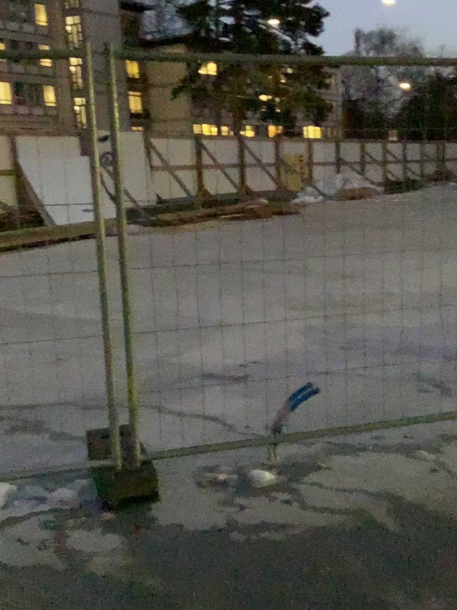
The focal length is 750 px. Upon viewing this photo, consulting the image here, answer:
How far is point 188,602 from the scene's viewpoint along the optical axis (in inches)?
103

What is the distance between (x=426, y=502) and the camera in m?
3.28

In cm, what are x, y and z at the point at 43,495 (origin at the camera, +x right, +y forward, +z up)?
(-83, 340, -86)

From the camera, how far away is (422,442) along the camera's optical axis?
3.95m

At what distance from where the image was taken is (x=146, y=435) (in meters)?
4.05

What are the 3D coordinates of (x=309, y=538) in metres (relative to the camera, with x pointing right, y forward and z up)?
(0.33, 3.02, -0.94)

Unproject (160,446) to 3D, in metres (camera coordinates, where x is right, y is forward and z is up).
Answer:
(-0.36, 3.98, -0.75)

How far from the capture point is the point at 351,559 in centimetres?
284

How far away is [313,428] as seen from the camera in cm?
420

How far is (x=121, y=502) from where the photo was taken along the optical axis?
3.35 metres

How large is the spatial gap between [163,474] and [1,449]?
820 mm

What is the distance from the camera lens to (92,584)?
2.75 metres

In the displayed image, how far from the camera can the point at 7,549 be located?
9.88 feet
